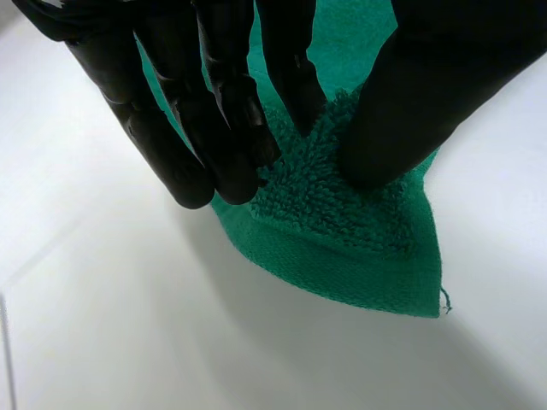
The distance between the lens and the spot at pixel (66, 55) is 16.0 inches.
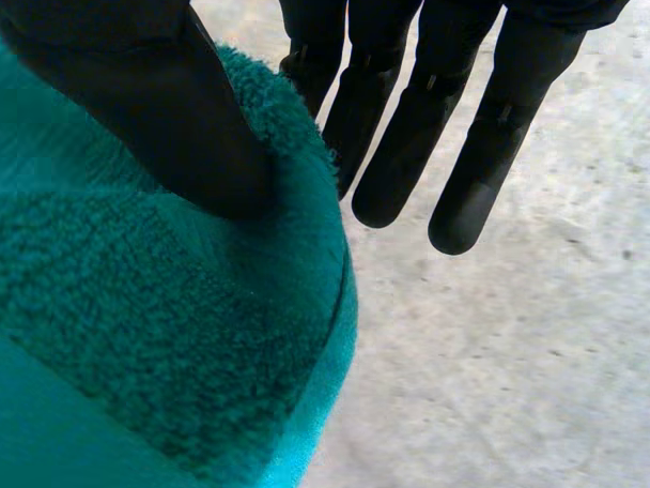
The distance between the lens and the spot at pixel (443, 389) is 21.8 inches.
